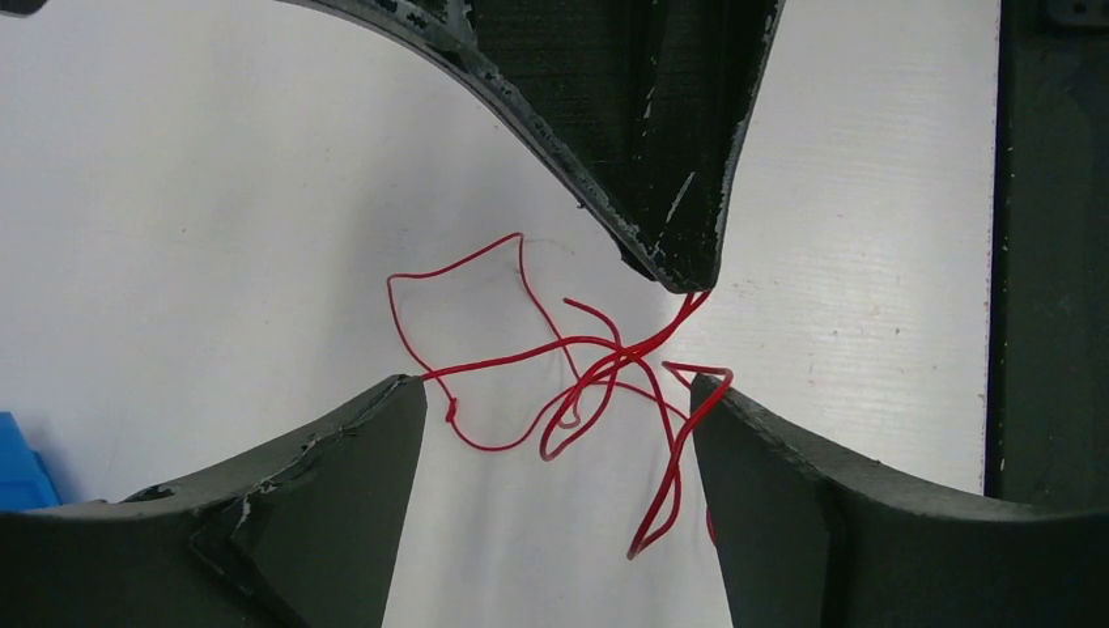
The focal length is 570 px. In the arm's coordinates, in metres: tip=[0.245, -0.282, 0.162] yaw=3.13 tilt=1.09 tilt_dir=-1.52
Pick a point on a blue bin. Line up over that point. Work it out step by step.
Blue bin: pixel (29, 493)
Spot straight below the gripper: (596, 411)
Error right in the image ≈ -0.284 m
Error up in the image ≈ -0.040 m
Image right, in the arm's axes = (cos(yaw), sin(yaw)) = (cos(3.13), sin(3.13)) = (-1.000, 0.012)
Image up, in the arm's axes = (-sin(yaw), cos(yaw)) = (-0.012, -1.000)
Move = error right × image right + error up × image up = -0.284 × (-1.000, 0.012) + (-0.040) × (-0.012, -1.000) = (0.284, 0.037) m
Target = tip + move = (0.245, -0.282) + (0.284, 0.037) = (0.529, -0.245) m
Distance to move = √(0.284² + 0.037²) = 0.286 m
Lined up before moving (within 0.02 m)? 0.286 ≥ 0.02, so no
